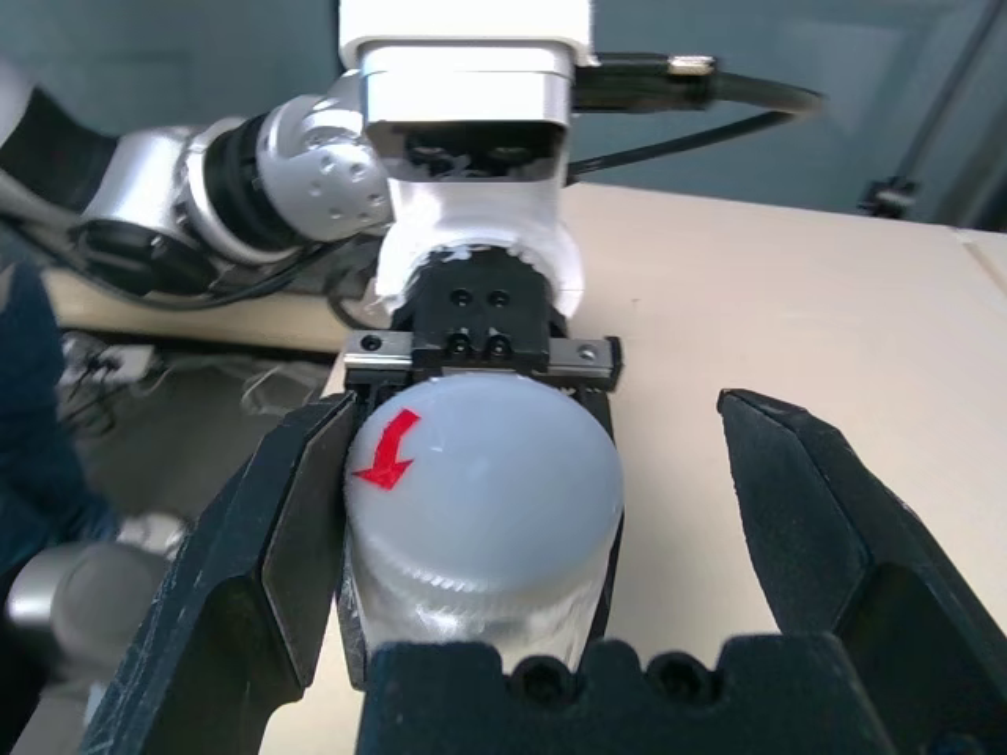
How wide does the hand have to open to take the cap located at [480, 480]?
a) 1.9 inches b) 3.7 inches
a
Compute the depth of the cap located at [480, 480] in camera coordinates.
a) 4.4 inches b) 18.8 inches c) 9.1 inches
a
